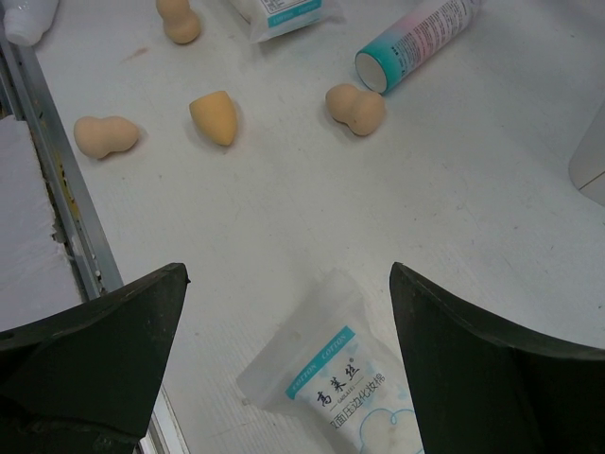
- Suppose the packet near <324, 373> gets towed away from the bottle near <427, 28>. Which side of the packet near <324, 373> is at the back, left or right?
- Right.
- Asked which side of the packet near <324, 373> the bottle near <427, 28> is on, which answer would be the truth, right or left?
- Right.
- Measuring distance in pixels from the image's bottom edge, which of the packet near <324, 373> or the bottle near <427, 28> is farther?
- The bottle.
